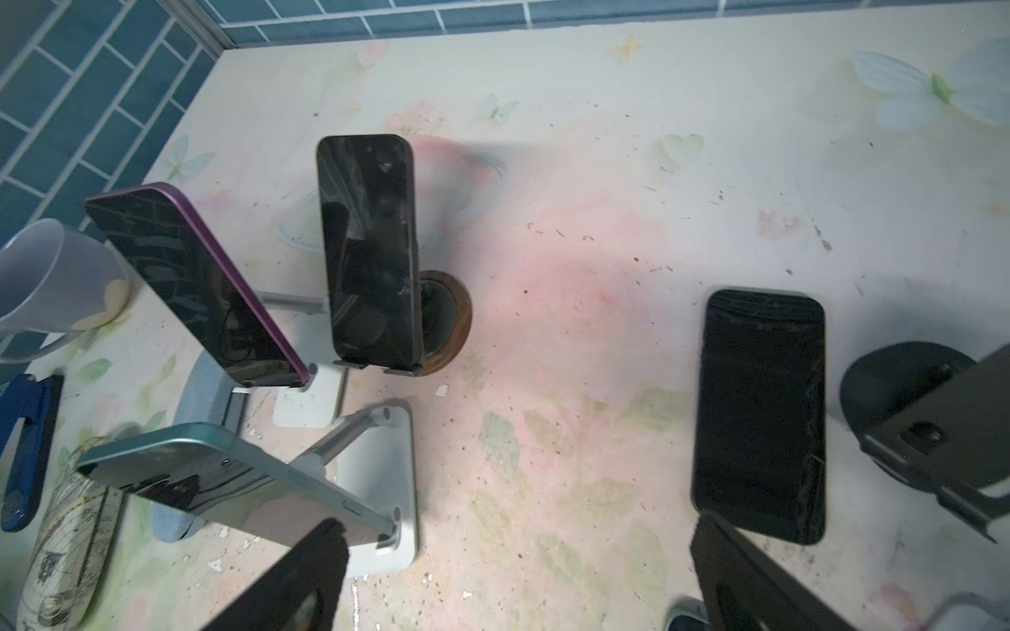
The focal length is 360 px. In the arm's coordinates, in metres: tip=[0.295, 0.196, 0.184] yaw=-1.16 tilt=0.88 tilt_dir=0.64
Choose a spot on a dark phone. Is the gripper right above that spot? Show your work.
Dark phone: pixel (759, 437)
Where the gripper would land: (574, 501)
Gap right in the picture ~ 0.122 m
Gap up in the picture ~ 0.036 m
Picture right, in the arm's axes = (cos(yaw), sin(yaw)) = (cos(-1.16), sin(-1.16)) = (0.399, -0.917)
Picture up, in the arm's axes = (-sin(yaw), cos(yaw)) = (0.917, 0.399)
Move = gap right * picture right + gap up * picture up = 0.122 * (0.399, -0.917) + 0.036 * (0.917, 0.399) = (0.082, -0.098) m
Target = tip + move = (0.295, 0.196) + (0.082, -0.098) = (0.377, 0.098) m
Distance to move = sqrt(0.082**2 + (-0.098)**2) = 0.128 m
Lined up (within 0.02 m)? 0.128 >= 0.02, so no
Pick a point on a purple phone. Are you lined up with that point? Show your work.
Purple phone: pixel (149, 220)
Where the gripper would land: (574, 501)
Gap right in the picture ~ -0.215 m
Gap up in the picture ~ 0.143 m
Picture right, in the arm's axes = (cos(yaw), sin(yaw)) = (cos(-1.16), sin(-1.16)) = (0.399, -0.917)
Picture up, in the arm's axes = (-sin(yaw), cos(yaw)) = (0.917, 0.399)
Move = gap right * picture right + gap up * picture up = -0.215 * (0.399, -0.917) + 0.143 * (0.917, 0.399) = (0.045, 0.254) m
Target = tip + move = (0.295, 0.196) + (0.045, 0.254) = (0.340, 0.450) m
Distance to move = sqrt(0.045**2 + 0.254**2) = 0.258 m
Lined up (within 0.02 m)? 0.258 >= 0.02, so no
